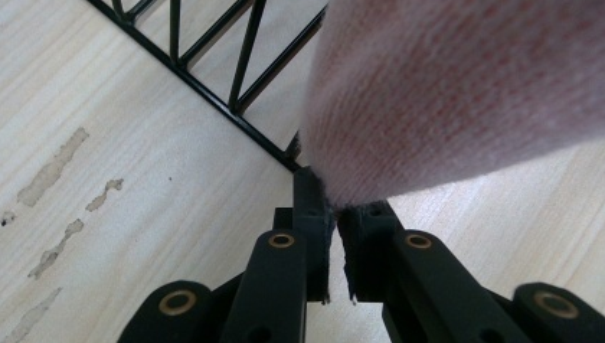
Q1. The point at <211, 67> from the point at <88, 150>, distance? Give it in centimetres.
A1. Around 6.5 cm.

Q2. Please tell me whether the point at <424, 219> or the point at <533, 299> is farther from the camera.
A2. The point at <424, 219> is further.

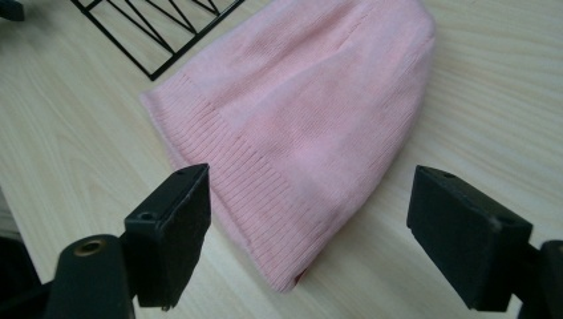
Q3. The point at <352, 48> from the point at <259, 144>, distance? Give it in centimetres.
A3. Around 9.6 cm.

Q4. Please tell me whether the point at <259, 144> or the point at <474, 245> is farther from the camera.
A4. The point at <259, 144> is further.

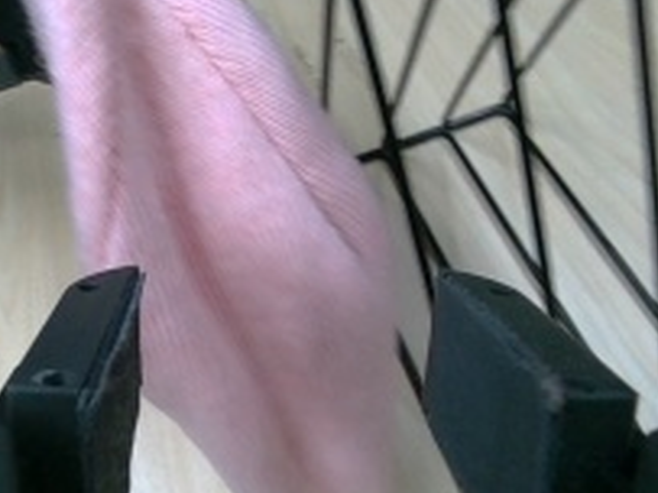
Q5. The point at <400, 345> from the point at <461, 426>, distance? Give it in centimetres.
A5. Around 20.7 cm.

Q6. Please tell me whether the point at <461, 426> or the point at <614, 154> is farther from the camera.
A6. The point at <614, 154> is further.

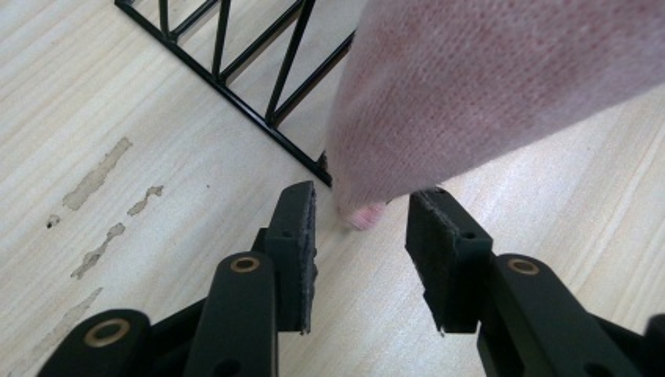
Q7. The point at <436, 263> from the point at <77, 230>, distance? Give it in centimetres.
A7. Around 15.3 cm.

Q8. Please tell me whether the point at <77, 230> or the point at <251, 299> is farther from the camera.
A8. The point at <77, 230> is further.

